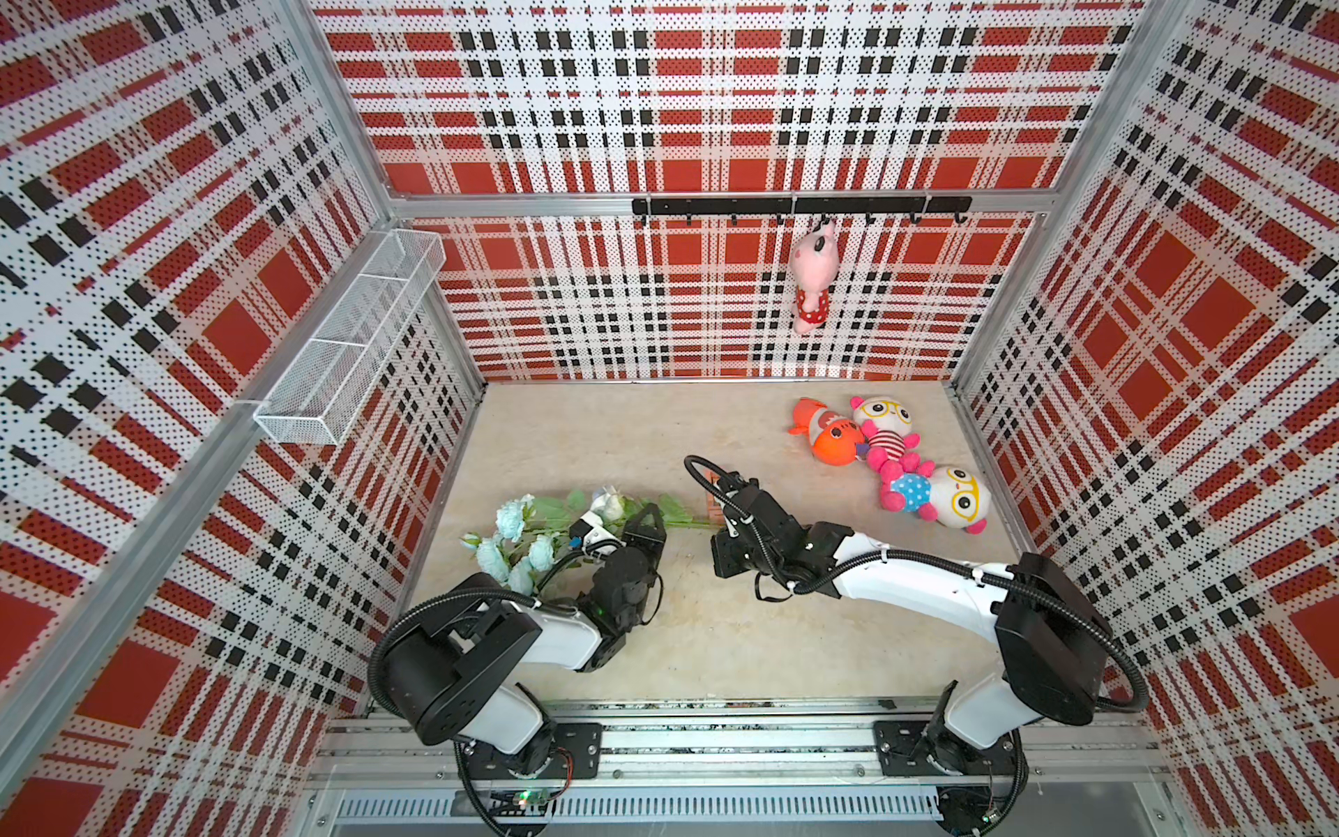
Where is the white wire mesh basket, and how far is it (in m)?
(324, 388), 0.710 m
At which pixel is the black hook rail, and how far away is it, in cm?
(916, 206), 90.0 cm
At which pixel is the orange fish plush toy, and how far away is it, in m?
(835, 440), 1.013 m
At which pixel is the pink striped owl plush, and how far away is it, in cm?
(887, 425), 106.4 cm
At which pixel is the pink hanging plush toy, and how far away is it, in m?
(814, 255), 0.916 m
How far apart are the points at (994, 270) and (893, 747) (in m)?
0.904
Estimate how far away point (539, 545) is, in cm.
81.1
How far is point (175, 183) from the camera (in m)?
0.558
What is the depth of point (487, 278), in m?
1.056
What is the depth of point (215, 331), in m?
0.593
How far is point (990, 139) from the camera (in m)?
0.851
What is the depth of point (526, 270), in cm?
104.4
